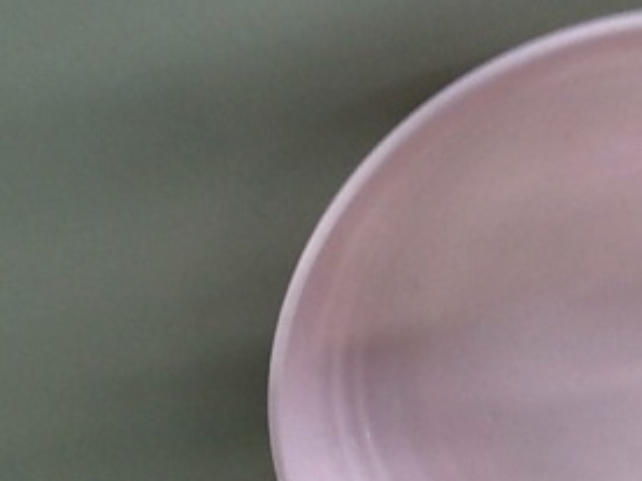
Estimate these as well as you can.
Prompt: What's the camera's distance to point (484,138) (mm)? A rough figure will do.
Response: ~215 millimeters

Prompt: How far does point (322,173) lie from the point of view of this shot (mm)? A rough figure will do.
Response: ~228 millimeters

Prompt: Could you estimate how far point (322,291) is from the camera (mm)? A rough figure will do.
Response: ~227 millimeters

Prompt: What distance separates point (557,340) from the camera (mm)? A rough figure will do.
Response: ~234 millimeters

